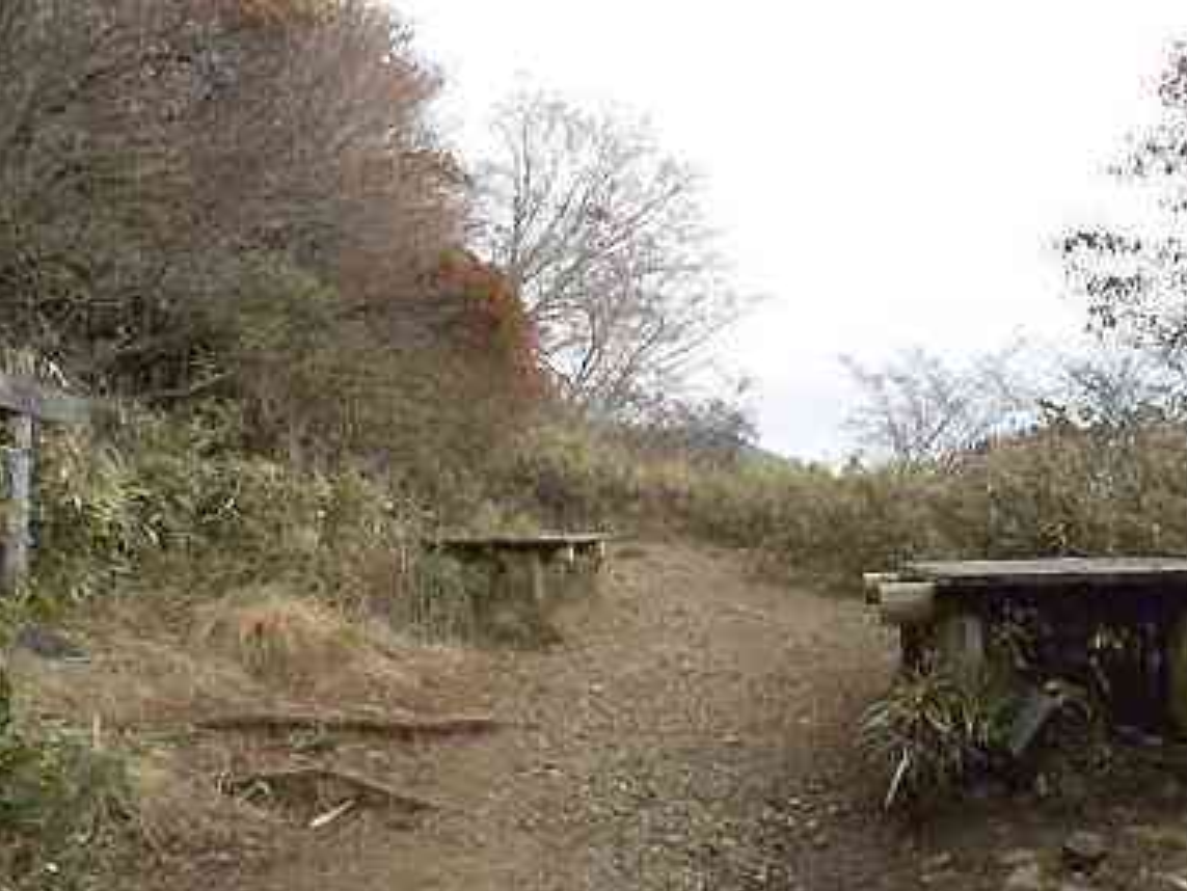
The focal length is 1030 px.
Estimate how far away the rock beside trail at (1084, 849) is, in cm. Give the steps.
Edges: (1059, 851), (1110, 851)
Physical size ≈ 14.3 cm
Apparent size = 1110 - 1059 = 51 px
Distance = focal length · physical size / apparent size = 1030 · 14.3 / 51 = 288.8 cm
